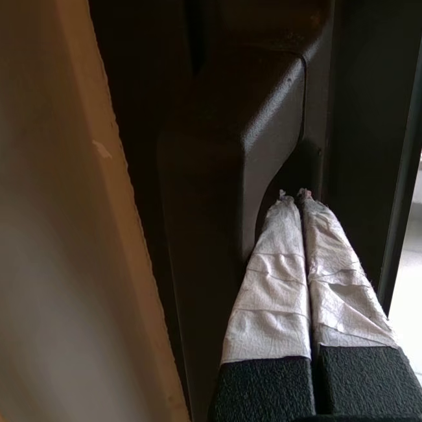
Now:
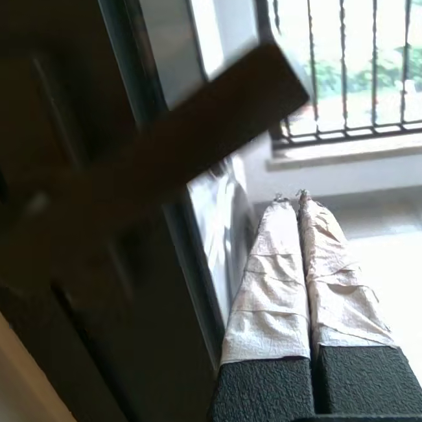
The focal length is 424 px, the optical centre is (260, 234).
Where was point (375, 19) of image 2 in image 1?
out of view
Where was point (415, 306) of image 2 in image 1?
out of view
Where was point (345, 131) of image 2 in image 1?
out of view
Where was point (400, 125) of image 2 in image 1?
out of view
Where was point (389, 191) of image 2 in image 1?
out of view
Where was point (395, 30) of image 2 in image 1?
out of view
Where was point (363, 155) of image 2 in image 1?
out of view
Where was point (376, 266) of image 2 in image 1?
out of view
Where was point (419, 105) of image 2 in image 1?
out of view
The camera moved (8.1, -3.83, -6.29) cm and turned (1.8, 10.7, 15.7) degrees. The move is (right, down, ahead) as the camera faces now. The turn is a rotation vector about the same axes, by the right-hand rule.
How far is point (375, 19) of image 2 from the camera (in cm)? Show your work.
Match in image 1: out of view, so can't triangulate
Depth by eye: about 154.5 cm
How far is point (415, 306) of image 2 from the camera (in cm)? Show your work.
Match in image 1: out of view, so can't triangulate
Depth by eye: about 144.2 cm
